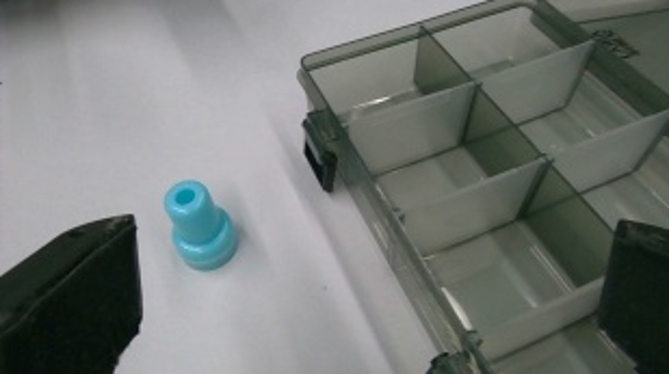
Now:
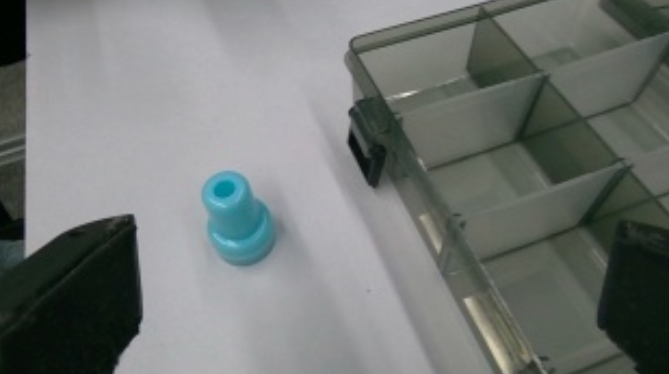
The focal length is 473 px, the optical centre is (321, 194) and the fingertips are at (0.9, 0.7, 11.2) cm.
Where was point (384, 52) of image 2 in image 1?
[333, 69]
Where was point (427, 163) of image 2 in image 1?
[376, 167]
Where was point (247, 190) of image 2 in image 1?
[206, 197]
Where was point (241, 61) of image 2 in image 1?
[205, 81]
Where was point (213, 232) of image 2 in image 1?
[177, 239]
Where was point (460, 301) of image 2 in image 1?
[408, 292]
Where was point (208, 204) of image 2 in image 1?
[171, 211]
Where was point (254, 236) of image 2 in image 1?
[215, 241]
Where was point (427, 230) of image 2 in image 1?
[376, 228]
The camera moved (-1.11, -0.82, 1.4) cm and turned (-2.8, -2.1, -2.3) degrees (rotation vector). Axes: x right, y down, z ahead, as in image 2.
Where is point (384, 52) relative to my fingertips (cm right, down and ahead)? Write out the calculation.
Same point in image 1: (333, 69)
Lens distortion: small
Without the rotation = (333, 69) rotated by (2.8, 2.1, 2.3) degrees = (356, 45)
Parallax in x = 356 - 384 = -28 px
Pixels from centre = 356 - 321 = 35 px
Depth = (focal length * move right - pixels from centre * move ahead) / parallax = (473 * (-1.11) - 35 * 1.4) / (-28) = (-525.03 - 49) / (-28) = -574.03 / (-28) = 20.5 cm
Right of the camera = (x - centre x) * depth / focal length = (384 - 321) * 20.5 / 473 = 2.7 cm
Down from the camera = (y - centre y) * depth / focal length = (52 - 194) * 20.5 / 473 = -6.2 cm
From the fingertips = (right, down, depth) - fingertips = (2.7, -6.2, 20.5) - (0.9, 0.7, 11.2) = (1.8, -6.9, 9.3) cm
Between the fingers? no
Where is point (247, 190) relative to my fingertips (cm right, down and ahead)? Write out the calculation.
Same point in image 1: (206, 197)
Lens distortion: small
Without the rotation = (206, 197) rotated by (2.8, 2.1, 2.3) degrees = (225, 170)
Parallax in x = 225 - 247 = -22 px
Pixels from centre = 225 - 321 = -96 px
Depth = (focal length * move right - pixels from centre * move ahead) / parallax = (473 * (-1.11) - (-96) * 1.4) / (-22) = (-525.03 - (-134.4)) / (-22) = -390.63 / (-22) = 17.8 cm
Right of the camera = (x - centre x) * depth / focal length = (247 - 321) * 17.8 / 473 = -2.8 cm
Down from the camera = (y - centre y) * depth / focal length = (190 - 194) * 17.8 / 473 = -0.2 cm
From the fingertips = (right, down, depth) - fingertips = (-2.8, -0.2, 17.8) - (0.9, 0.7, 11.2) = (-3.7, -0.9, 6.6) cm
Between the fingers? no
